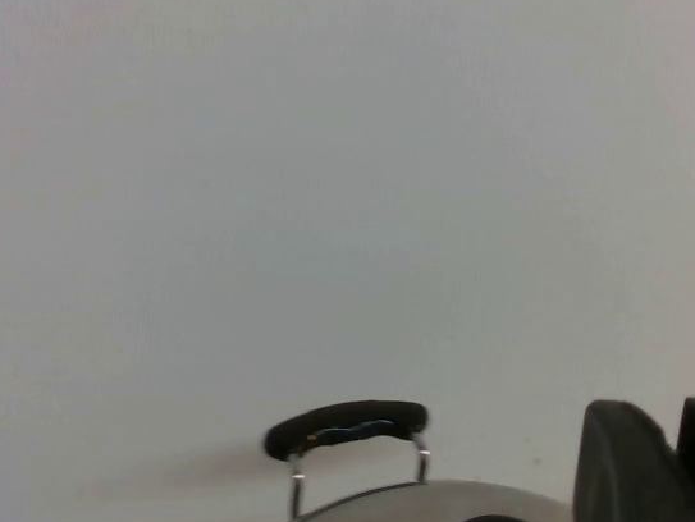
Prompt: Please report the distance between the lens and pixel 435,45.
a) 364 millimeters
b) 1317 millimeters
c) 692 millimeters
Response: a

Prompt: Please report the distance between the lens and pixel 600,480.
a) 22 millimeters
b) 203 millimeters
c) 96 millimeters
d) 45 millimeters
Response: c

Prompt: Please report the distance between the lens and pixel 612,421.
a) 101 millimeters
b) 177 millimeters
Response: a

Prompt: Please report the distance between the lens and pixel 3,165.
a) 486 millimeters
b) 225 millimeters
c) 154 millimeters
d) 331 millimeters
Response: d

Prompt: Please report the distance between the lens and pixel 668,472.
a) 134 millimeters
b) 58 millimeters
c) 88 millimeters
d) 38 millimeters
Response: c

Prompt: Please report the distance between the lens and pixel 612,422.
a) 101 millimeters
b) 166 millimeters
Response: a

